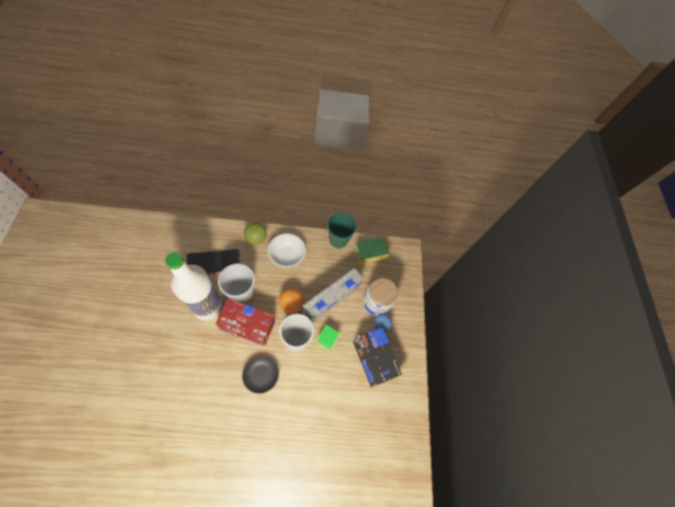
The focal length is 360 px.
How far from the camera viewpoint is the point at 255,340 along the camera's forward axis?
88.7 centimetres

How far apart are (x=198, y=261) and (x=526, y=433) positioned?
896mm

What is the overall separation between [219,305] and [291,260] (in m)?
0.229

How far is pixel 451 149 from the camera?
2.306 metres

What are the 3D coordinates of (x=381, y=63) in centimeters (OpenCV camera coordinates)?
(31.1, -134.7, 257.9)

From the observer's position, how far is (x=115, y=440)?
804 millimetres

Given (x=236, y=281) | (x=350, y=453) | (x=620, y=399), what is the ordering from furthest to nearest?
(x=236, y=281)
(x=350, y=453)
(x=620, y=399)

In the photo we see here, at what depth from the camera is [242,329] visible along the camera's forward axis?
0.865 meters

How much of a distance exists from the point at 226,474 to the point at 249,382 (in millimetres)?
194

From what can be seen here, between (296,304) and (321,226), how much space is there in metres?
1.079

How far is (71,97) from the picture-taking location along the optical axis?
2.156 m

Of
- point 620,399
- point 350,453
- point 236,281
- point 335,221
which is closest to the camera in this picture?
point 620,399

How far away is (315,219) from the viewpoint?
198.3 cm

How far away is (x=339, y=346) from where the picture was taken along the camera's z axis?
0.943 metres

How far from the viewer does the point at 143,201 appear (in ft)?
6.291

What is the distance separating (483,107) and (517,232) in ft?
6.398

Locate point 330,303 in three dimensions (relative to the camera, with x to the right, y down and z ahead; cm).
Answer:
(-1.7, 12.6, 91.1)

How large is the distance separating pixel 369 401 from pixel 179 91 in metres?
2.219

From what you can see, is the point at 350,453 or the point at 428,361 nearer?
the point at 350,453

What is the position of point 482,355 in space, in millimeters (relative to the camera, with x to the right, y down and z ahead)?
(405, 284, 1012)

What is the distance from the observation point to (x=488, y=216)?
2.117 metres

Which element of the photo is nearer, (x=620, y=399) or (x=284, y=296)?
(x=620, y=399)
